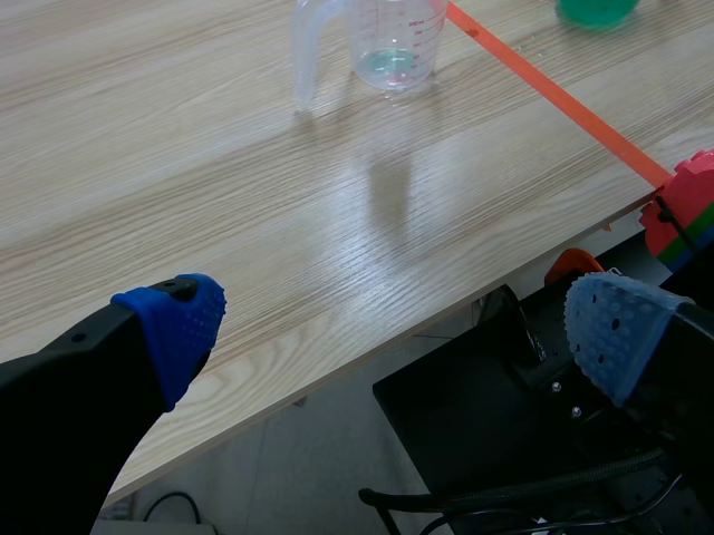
- For this image, determine the depth of the point at column 245, row 233. Answer in metres. Answer in JSON.
- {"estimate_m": 0.312}
- Guess how far the point at column 60, row 169 is from the lens. Answer in metres. Answer in JSON.
- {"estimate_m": 0.349}
- nearer the camera? the point at column 353, row 76 or the point at column 367, row 485
Answer in JSON.
- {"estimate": "point at column 353, row 76"}
- Do you think the point at column 19, row 231 or the point at column 164, row 518 is closer to the camera? Answer in JSON.
- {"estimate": "point at column 19, row 231"}
- Between the point at column 19, row 231 and the point at column 414, row 22, how far is it, in metres? Answer in JSON.
- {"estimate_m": 0.330}
